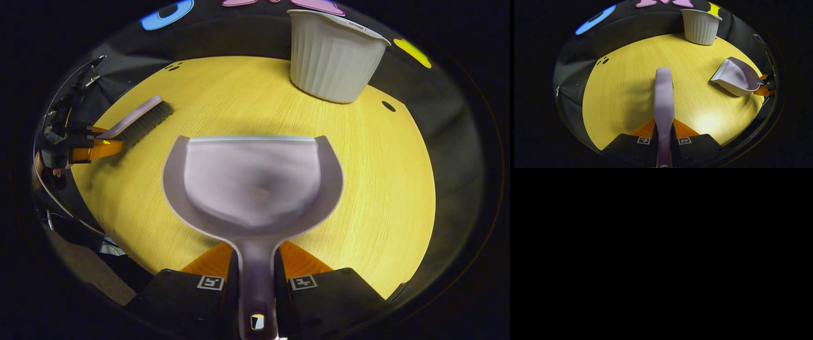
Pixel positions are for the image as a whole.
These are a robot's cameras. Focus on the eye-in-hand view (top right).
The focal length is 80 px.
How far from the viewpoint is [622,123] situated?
0.159 m

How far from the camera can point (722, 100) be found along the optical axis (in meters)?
0.155

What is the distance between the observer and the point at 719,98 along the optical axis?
160 mm

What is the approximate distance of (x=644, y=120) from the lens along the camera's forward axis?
0.161 metres

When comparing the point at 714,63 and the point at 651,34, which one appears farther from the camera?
the point at 651,34

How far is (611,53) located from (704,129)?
66.2cm

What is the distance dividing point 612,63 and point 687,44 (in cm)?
39.5

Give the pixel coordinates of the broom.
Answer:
[663, 98]

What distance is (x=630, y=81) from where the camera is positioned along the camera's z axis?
0.229m

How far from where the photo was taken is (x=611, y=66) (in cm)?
29.9

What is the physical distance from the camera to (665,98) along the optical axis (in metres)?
0.121

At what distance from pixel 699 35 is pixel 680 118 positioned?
404mm

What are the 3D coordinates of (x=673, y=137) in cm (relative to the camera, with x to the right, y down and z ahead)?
(1.5, 7.9, 7.8)

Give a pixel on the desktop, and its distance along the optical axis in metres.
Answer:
[626,88], 0.216 metres

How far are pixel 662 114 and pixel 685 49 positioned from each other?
31.3 centimetres

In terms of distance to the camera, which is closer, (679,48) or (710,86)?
(710,86)

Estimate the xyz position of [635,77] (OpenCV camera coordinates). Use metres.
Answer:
(-0.093, -0.032, 0.235)

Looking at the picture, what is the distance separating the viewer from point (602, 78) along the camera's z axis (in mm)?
267

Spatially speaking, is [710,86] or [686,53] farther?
[686,53]
